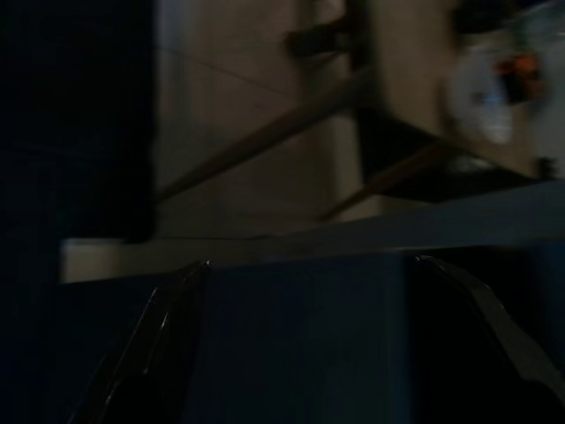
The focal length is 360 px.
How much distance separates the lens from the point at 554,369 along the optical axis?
6.4 cm

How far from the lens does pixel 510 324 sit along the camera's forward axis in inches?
2.89

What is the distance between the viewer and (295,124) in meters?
0.584

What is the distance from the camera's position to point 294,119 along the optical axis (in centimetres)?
58.3

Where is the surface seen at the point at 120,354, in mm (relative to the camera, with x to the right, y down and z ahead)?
(-32, 30, 70)

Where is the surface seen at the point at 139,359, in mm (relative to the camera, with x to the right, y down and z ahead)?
(-27, 30, 68)

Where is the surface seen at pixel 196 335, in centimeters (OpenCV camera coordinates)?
(-2.2, 3.4, 9.3)

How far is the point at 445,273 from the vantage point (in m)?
0.088

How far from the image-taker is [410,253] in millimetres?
114

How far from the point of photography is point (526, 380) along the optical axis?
6.2 cm

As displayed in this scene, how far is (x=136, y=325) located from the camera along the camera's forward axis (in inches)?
3.02

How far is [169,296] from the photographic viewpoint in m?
0.084
